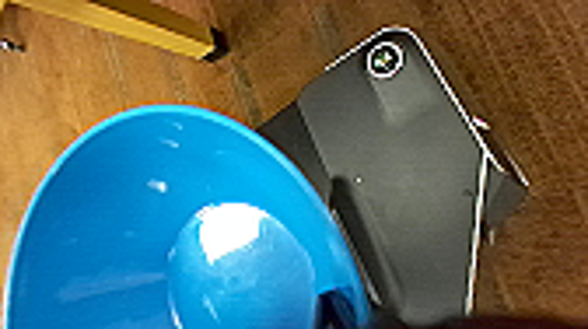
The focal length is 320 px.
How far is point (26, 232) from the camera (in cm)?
15.2
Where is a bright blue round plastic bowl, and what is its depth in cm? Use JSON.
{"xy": [180, 236], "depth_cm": 19.0}
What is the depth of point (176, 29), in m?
0.845
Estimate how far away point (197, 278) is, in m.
0.184
